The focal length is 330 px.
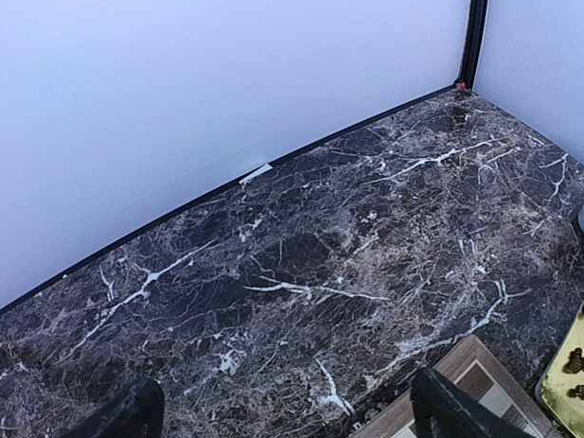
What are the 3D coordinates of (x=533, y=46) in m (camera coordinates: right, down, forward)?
(0.523, -0.370, 0.497)

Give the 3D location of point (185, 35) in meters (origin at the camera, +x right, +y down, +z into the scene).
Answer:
(-0.129, -0.228, 0.344)

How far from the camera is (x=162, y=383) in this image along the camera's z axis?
31.0 cm

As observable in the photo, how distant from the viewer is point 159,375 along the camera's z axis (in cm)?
31.7

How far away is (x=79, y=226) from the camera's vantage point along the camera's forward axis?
0.41m

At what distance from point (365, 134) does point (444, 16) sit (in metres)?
0.34

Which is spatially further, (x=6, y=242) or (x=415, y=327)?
(x=6, y=242)

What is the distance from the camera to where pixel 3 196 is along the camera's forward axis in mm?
315

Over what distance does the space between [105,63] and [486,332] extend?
540 mm

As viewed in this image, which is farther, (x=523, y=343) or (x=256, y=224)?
(x=256, y=224)

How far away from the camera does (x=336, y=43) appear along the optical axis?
1.527ft

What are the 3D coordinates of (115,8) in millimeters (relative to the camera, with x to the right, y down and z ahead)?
(-197, -239, 274)

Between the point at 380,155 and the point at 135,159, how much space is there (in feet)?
1.24

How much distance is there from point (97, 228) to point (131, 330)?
0.18 meters

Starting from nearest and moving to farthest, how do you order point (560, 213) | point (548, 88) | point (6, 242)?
1. point (6, 242)
2. point (560, 213)
3. point (548, 88)

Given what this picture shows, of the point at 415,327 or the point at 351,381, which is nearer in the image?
the point at 351,381

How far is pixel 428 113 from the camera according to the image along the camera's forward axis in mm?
587

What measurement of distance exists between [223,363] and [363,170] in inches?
13.46

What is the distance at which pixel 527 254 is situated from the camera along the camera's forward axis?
36.2 cm

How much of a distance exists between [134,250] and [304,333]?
275 mm

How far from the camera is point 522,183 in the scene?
1.453ft

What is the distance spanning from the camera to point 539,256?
1.170 feet

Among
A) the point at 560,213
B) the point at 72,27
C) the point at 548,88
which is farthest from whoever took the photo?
the point at 548,88
